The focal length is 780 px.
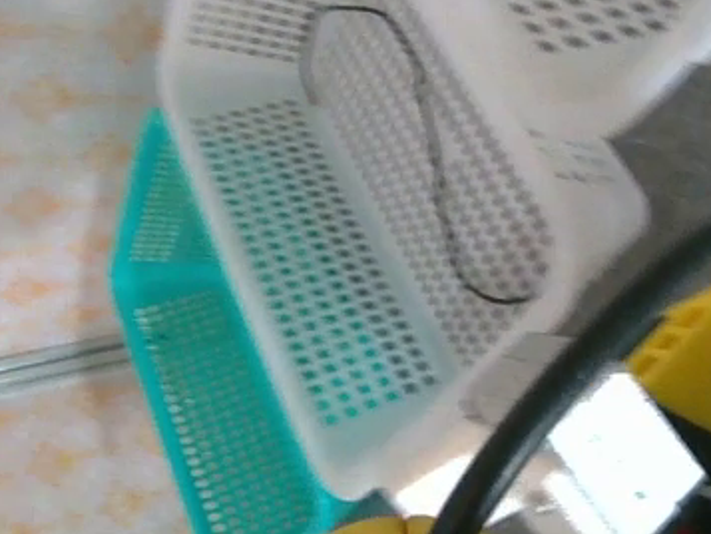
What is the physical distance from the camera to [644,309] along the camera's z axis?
2.61 inches

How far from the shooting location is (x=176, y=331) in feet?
2.52

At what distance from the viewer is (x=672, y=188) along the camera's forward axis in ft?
1.15

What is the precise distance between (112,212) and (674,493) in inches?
29.04

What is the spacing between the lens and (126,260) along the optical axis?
2.474 feet

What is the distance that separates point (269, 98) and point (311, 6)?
0.255ft

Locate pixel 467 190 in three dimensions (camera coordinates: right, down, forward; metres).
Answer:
(0.067, -0.046, 0.462)

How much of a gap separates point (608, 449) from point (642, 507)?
0.01 m

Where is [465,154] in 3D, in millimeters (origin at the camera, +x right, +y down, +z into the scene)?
(65, -67, 459)

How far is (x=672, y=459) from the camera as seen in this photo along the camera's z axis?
0.544ft

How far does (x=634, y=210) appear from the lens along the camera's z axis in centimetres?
34.7

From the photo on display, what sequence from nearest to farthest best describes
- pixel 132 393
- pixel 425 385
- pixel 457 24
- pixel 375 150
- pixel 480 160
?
pixel 457 24, pixel 480 160, pixel 425 385, pixel 375 150, pixel 132 393

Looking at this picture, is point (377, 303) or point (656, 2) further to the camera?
point (377, 303)

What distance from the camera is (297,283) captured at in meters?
0.52

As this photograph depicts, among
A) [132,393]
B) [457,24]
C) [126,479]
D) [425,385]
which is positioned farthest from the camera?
[132,393]

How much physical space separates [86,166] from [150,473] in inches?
16.04

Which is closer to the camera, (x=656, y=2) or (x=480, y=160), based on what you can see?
(x=656, y=2)

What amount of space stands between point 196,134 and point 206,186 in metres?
0.04

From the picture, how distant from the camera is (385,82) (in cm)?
51.4

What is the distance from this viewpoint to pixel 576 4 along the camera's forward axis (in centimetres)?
30.8

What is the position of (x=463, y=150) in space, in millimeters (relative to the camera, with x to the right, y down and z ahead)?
(64, -69, 460)

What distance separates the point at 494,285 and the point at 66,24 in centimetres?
39.7

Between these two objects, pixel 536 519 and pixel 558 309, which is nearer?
pixel 536 519
